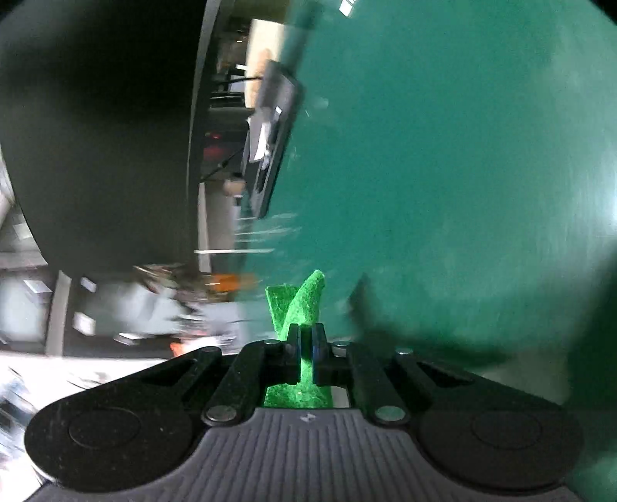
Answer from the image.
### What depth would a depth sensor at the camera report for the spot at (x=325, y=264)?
26.4 cm

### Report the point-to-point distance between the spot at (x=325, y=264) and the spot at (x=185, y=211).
30.4 cm

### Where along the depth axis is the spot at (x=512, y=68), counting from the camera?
8.1 cm

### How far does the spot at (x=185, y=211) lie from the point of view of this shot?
45.2 cm

